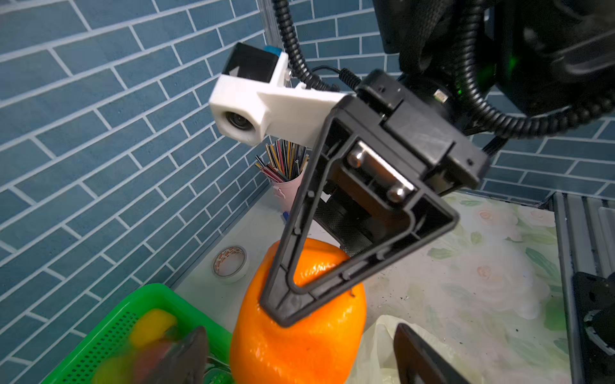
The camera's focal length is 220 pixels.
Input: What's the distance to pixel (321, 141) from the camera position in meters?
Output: 0.088 metres
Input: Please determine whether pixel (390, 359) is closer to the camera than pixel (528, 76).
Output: no
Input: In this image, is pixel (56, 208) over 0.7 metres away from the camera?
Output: no
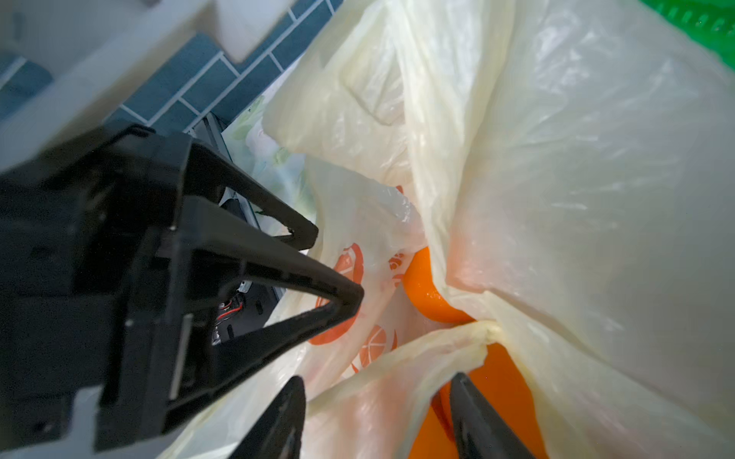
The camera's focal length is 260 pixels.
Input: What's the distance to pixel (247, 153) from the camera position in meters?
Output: 0.380 metres
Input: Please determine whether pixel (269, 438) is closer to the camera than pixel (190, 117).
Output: yes
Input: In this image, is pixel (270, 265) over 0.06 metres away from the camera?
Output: yes
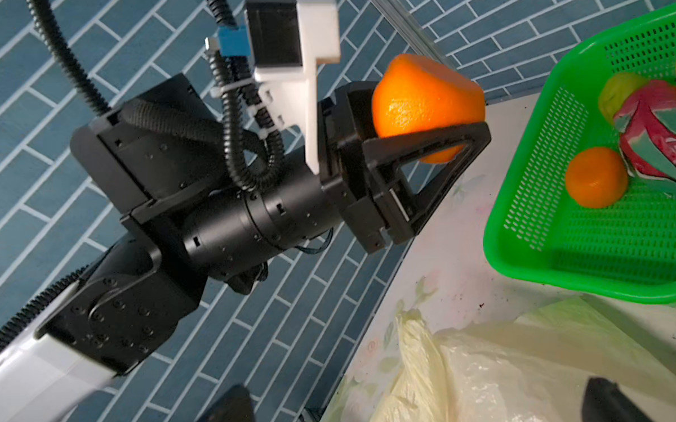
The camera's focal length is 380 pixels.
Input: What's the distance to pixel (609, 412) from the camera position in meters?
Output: 0.074 metres
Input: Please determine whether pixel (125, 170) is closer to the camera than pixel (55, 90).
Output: yes
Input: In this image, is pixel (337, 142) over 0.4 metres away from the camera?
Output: no
